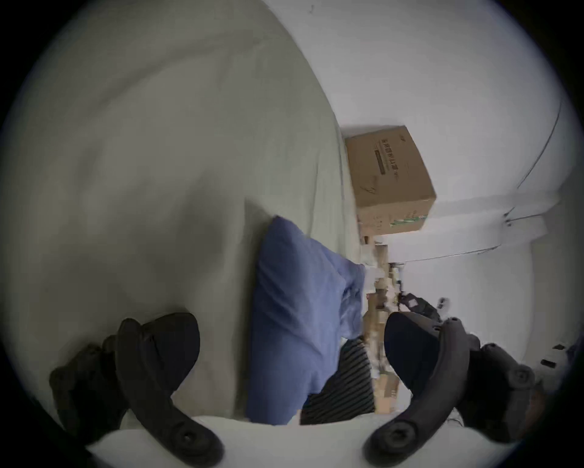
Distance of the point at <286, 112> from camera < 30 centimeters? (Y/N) Y
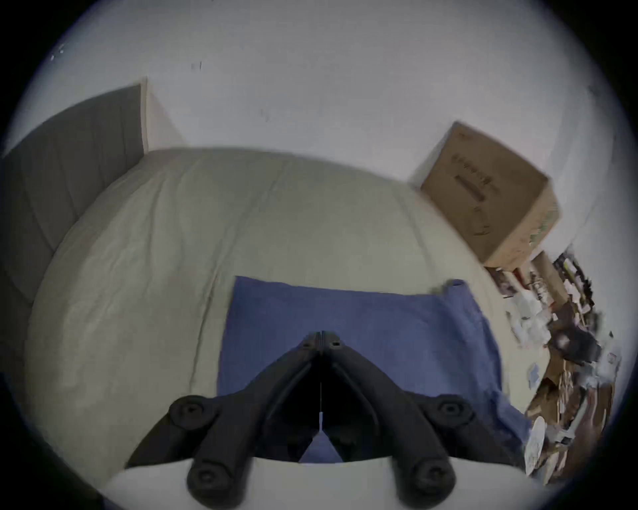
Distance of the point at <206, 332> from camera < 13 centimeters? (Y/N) N
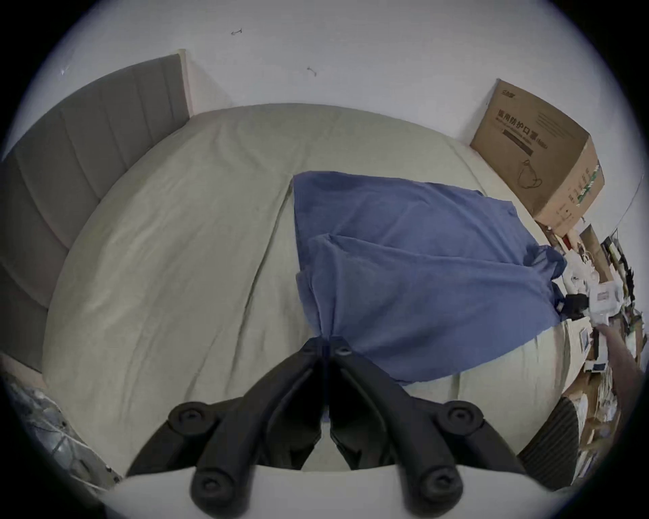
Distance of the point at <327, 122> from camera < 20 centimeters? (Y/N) N
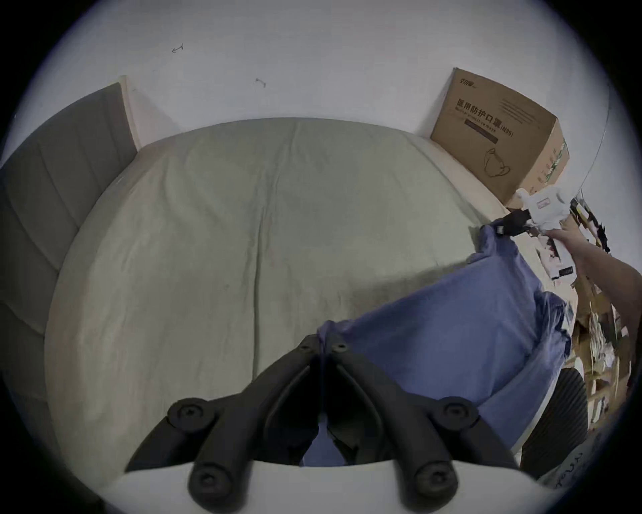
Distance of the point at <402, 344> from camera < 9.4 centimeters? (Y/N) N
